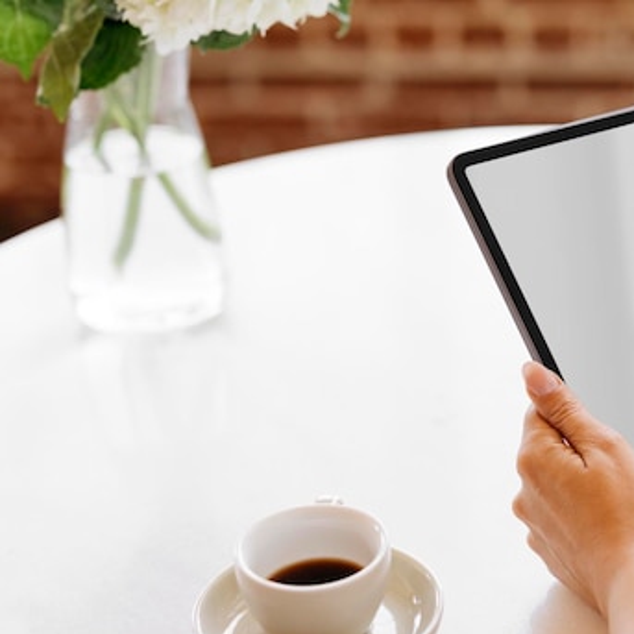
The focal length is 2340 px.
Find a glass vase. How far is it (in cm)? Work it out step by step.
Location: (139, 204)
Opposite edges: (146, 52), (146, 329)
Size in pixels = 329 - 52 = 277 px
Real size ≈ 16.8 cm
Distance = focal length · real size / size in pixels = 2340 · 16.8 / 277 = 141.9 cm
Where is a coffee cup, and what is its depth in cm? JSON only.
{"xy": [315, 577], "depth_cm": 115.1}
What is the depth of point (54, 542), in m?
1.239
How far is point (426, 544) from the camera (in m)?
1.242
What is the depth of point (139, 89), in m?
1.394
